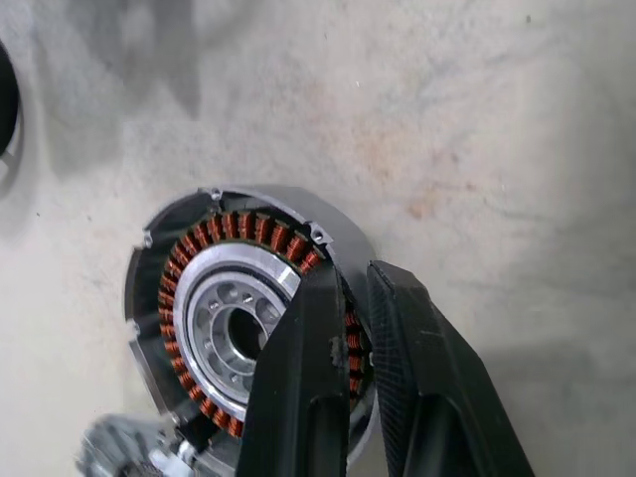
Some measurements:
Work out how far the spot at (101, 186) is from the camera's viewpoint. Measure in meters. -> 0.170 m.
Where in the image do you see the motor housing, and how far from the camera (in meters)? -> (214, 309), 0.126 m
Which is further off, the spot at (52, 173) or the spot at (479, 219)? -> The spot at (52, 173).
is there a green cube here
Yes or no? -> No.
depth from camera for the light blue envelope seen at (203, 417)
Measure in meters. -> Not in this picture.
